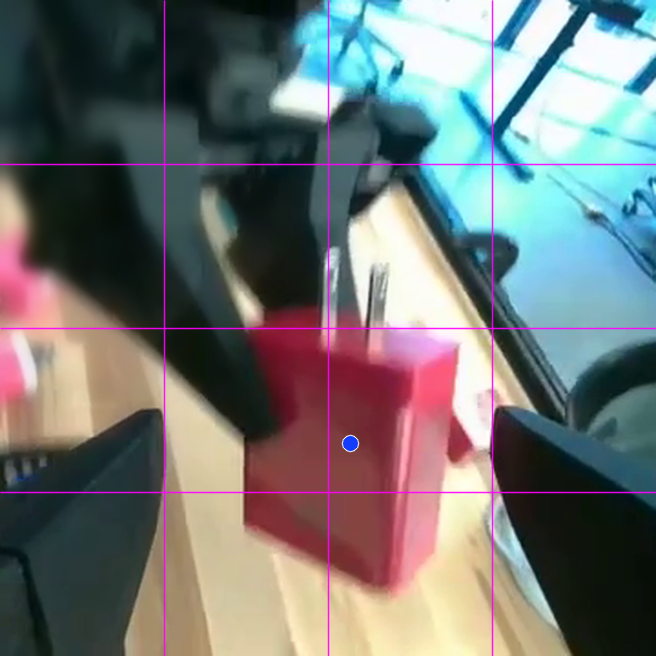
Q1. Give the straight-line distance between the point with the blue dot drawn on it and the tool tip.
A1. 1.9 centimetres.

